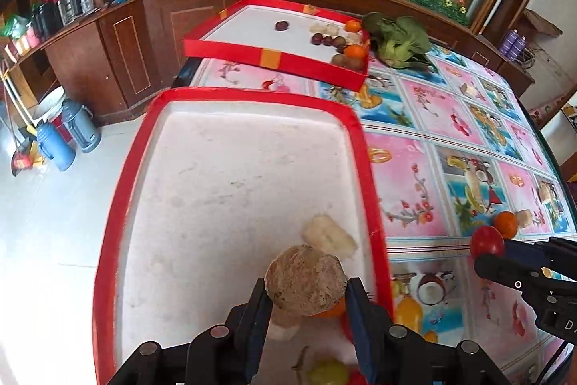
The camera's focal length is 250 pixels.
- If the robot picked up the red-rimmed white tray located at (224,182), which horizontal direction would it need to carry it to reach the pale chunk located at (329,236)?
(A) left
(B) right
- B
- Tell me: is the brown rough chunk located at (305,280) closer to or farther from the camera than the red-rimmed white tray located at (224,182)?
(A) closer
(B) farther
- A
- Assuming the red-rimmed white tray located at (224,182) stays put, should the green fruit located at (328,376) be carried down or up in the picture to reach it?
(A) up
(B) down
- A
- To get to the green fruit located at (328,376) in this view, which way must the red-rimmed white tray located at (224,182) slide, left or right?
(A) left
(B) right
- B
- Should the brown rough chunk located at (305,280) go down or up in the frame in order to reach the red-rimmed white tray located at (224,182)?
(A) down
(B) up
- B
- For reaching the green fruit located at (328,376), does the pale chunk located at (329,236) go up or down in the picture?
(A) up
(B) down
- B
